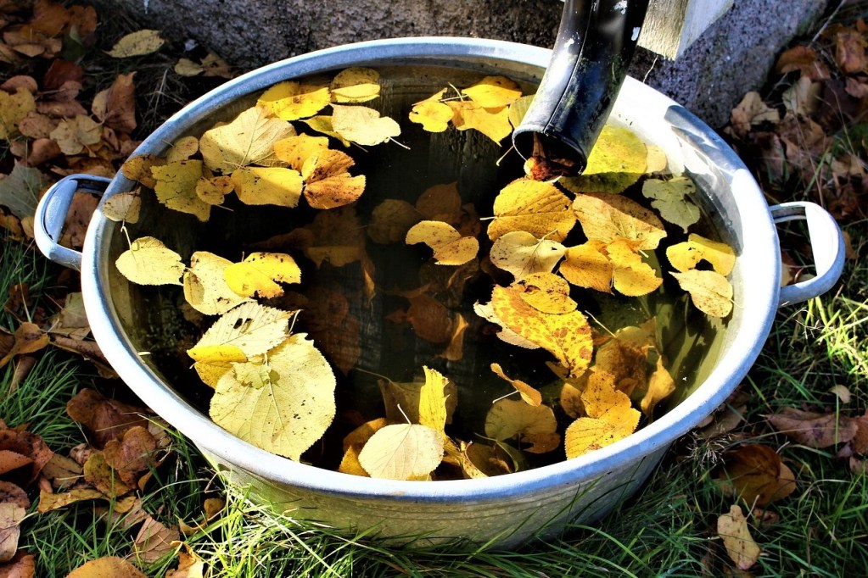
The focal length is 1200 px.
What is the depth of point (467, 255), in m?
1.114
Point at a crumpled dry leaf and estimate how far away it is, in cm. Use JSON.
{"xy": [814, 427], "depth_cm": 116.2}
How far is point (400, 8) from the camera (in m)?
1.296
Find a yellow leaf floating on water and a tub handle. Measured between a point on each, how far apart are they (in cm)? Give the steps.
Yellow leaf floating on water: at (278, 399), depth ≈ 97.2 cm
Tub handle: at (820, 247), depth ≈ 100.3 cm
Gap in the image plane ≈ 46.6 cm
Depth gap = 100.3 - 97.2 = 3.1 cm
Total distance = sqrt(gap in the image plane^2 + depth gap^2) = sqrt(46.6^2 + 3.1^2) = 46.7 cm
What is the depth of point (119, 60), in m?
1.415
